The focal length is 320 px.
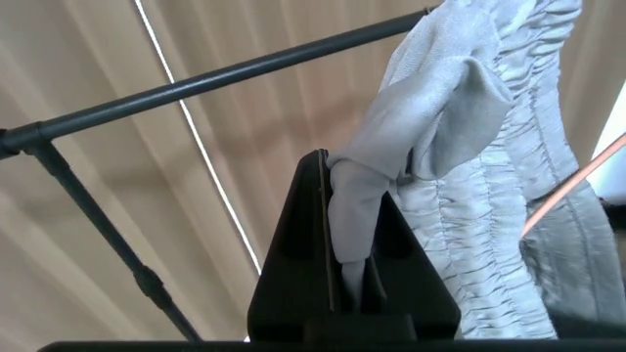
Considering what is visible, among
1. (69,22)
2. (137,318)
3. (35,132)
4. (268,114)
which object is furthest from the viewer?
(137,318)

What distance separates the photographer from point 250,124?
639 mm

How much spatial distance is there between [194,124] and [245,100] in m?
0.11

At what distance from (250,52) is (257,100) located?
0.290 feet

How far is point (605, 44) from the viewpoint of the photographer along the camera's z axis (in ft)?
2.63

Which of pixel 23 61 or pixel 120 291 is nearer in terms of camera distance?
pixel 23 61

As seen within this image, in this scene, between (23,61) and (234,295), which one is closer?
(23,61)

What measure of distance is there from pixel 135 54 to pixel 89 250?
1.408 feet

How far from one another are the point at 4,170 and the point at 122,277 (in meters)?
0.32

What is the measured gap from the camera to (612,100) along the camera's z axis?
91.0 centimetres

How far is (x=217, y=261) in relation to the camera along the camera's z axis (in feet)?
2.63

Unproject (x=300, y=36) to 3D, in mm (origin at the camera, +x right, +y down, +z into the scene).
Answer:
(-19, -259, 585)

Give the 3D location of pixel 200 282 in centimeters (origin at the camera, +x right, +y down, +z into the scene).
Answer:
(-29.2, 27.7, 82.7)

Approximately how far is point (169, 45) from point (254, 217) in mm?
412

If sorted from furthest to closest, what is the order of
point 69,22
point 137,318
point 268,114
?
point 137,318
point 268,114
point 69,22

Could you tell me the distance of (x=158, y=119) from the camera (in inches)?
22.37

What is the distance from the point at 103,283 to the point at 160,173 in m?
0.32

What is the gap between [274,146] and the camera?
0.68m

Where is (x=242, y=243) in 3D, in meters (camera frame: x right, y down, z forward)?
(-0.172, 0.168, 0.790)

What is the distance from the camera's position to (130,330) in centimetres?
82.7

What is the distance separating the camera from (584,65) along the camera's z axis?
81.4 cm

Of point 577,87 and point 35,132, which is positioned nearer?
point 35,132

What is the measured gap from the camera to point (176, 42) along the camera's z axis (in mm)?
521
